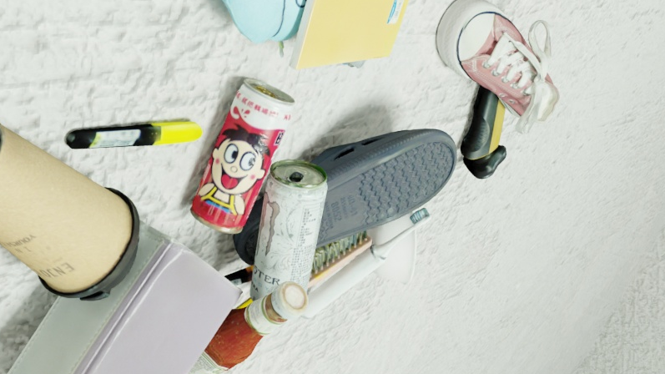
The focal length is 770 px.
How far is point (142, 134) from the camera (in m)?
0.610
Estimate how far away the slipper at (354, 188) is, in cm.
82.9
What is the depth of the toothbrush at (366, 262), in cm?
92.5
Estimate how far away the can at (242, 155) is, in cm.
69.5
